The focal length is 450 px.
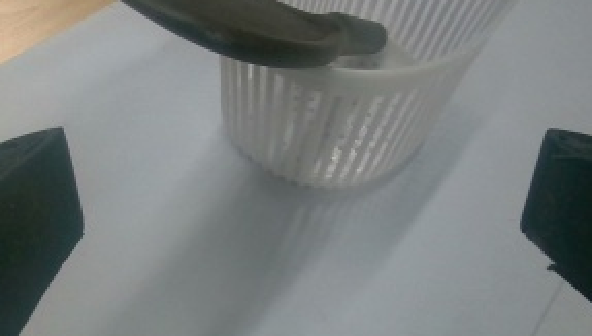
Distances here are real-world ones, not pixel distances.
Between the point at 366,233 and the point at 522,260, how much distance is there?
0.079 meters

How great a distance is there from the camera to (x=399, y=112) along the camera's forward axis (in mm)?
174

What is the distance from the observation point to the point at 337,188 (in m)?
0.232

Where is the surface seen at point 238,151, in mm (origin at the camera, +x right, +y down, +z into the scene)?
(-31, -9, 236)

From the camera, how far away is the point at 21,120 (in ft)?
0.750

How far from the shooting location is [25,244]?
67 millimetres

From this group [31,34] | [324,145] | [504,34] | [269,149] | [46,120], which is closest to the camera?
[324,145]

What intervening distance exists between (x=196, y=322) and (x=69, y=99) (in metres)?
0.142

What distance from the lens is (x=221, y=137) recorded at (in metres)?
0.240

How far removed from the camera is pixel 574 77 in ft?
0.989

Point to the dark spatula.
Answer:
(217, 11)

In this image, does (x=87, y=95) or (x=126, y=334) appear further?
(x=87, y=95)

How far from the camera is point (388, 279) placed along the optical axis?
0.210 metres

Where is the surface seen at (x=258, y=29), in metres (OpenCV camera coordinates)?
(-0.009, -0.032, 0.105)

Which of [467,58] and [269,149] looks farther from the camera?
[269,149]

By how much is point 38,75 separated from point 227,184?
5.06 inches

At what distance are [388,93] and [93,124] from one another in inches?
6.26

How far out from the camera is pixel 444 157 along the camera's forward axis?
253mm
